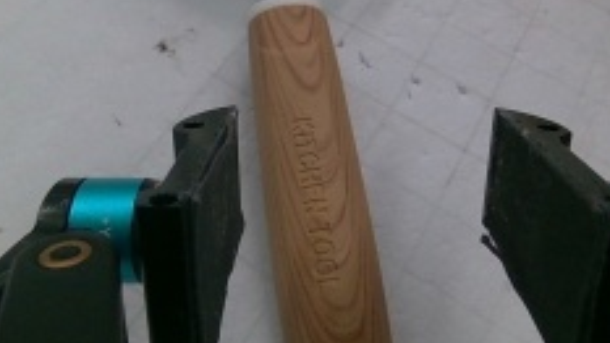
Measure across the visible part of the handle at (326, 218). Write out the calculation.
True size: about 2.2 cm
Edges: (269, 227), (368, 212)
Size in the image = sqrt((368 - 269)^2 + (227 - 212)^2) = 100 px
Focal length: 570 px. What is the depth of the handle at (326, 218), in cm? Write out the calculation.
Depth = focal length * true size / size in the image = 570 * 2.2 / 100 = 12.5 cm
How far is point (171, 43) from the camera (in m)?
0.165
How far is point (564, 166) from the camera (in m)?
0.079
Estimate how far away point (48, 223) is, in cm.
7.5
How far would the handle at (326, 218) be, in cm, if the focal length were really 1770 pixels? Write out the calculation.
Depth = focal length * true size / size in the image = 1770 * 2.2 / 100 = 38.9 cm
